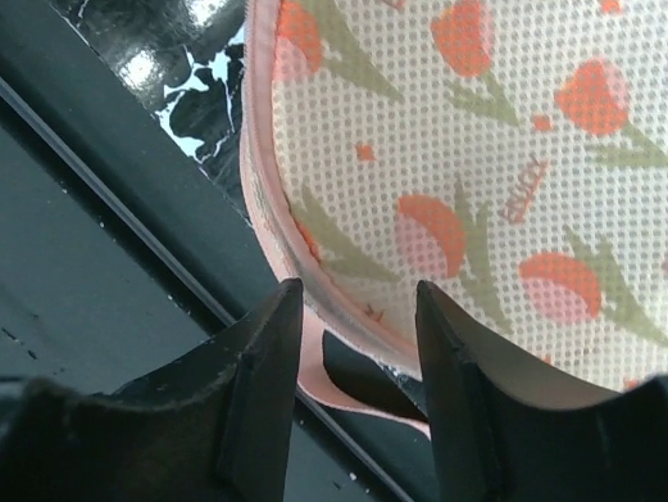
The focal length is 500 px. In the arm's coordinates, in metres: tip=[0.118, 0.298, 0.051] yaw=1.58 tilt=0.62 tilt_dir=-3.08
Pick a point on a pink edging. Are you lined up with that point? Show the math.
Pink edging: at (258, 48)
Spot straight below the gripper: (356, 289)
Gap right in the image: about -0.024 m
Gap up in the image: about 0.069 m
Image right, in the arm's axes = (cos(yaw), sin(yaw)) = (cos(1.58), sin(1.58)) = (-0.009, 1.000)
Image up, in the arm's axes = (-sin(yaw), cos(yaw)) = (-1.000, -0.009)
Move = gap right * image right + gap up * image up = -0.024 * (-0.009, 1.000) + 0.069 * (-1.000, -0.009) = (-0.069, -0.025) m
Goal = tip + move = (0.118, 0.298) + (-0.069, -0.025) = (0.049, 0.273) m
Distance to move = sqrt((-0.069)^2 + (-0.025)^2) = 0.073 m
Lined up (within 0.02 m)? 0.073 >= 0.02, so no
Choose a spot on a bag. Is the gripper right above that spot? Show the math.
Bag: at (505, 107)
Spot straight below the gripper: (356, 289)
Gap right in the image: about 0.045 m
Gap up in the image: about 0.053 m
Image right, in the arm's axes = (cos(yaw), sin(yaw)) = (cos(1.58), sin(1.58)) = (-0.009, 1.000)
Image up, in the arm's axes = (-sin(yaw), cos(yaw)) = (-1.000, -0.009)
Move = gap right * image right + gap up * image up = 0.045 * (-0.009, 1.000) + 0.053 * (-1.000, -0.009) = (-0.053, 0.045) m
Goal = tip + move = (0.118, 0.298) + (-0.053, 0.045) = (0.065, 0.343) m
Distance to move = sqrt((-0.053)^2 + 0.045^2) = 0.070 m
Lined up (within 0.02 m)? 0.070 >= 0.02, so no
